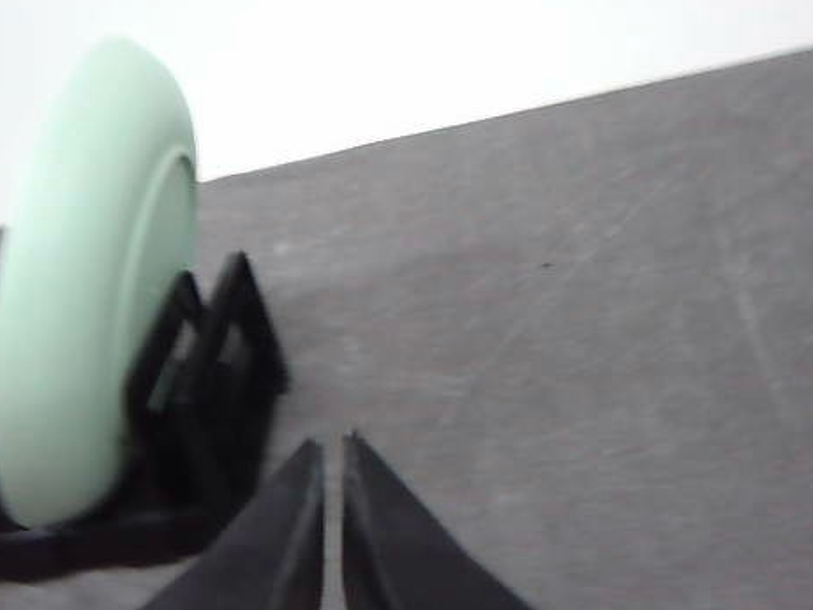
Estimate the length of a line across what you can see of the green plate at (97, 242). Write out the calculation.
Real span ~ 17.2 cm
Edge pixels: (15, 518), (156, 62)
Apparent span = sqrt((156 - 15)**2 + (518 - 62)**2) = 477 px
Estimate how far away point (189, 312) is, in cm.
35.9
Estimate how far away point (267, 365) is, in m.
0.394
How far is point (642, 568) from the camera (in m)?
0.266
